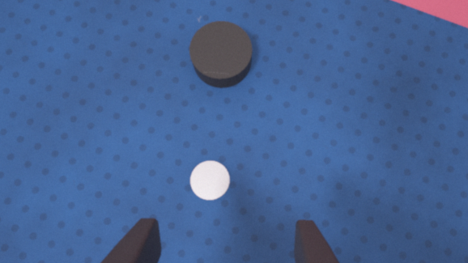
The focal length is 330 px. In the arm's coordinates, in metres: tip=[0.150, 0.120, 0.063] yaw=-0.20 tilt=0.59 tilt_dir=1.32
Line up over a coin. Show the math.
Coin: pixel (210, 180)
Going straight down, the gripper lands at: (234, 227)
Gap right in the image: about -0.016 m
Gap up in the image: about 0.029 m
Image right, in the arm's axes = (cos(yaw), sin(yaw)) = (cos(-0.20), sin(-0.20)) = (0.980, -0.199)
Image up, in the arm's axes = (-sin(yaw), cos(yaw)) = (0.199, 0.980)
Move = gap right * image right + gap up * image up = -0.016 * (0.980, -0.199) + 0.029 * (0.199, 0.980) = (-0.010, 0.032) m
Target = tip + move = (0.150, 0.120) + (-0.010, 0.032) = (0.140, 0.152) m
Distance to move = sqrt((-0.010)^2 + 0.032^2) = 0.034 m
Lined up before the move (within 0.02 m)? 0.034 >= 0.02, so no
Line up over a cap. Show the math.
Cap: pixel (221, 53)
Going straight down, the gripper lands at: (234, 227)
Gap right in the image: about -0.010 m
Gap up in the image: about 0.111 m
Image right, in the arm's axes = (cos(yaw), sin(yaw)) = (cos(-0.20), sin(-0.20)) = (0.980, -0.199)
Image up, in the arm's axes = (-sin(yaw), cos(yaw)) = (0.199, 0.980)
Move = gap right * image right + gap up * image up = -0.010 * (0.980, -0.199) + 0.111 * (0.199, 0.980) = (0.012, 0.111) m
Target = tip + move = (0.150, 0.120) + (0.012, 0.111) = (0.162, 0.231) m
Distance to move = sqrt(0.012^2 + 0.111^2) = 0.112 m
Lined up before the move (within 0.02 m)? 0.112 >= 0.02, so no
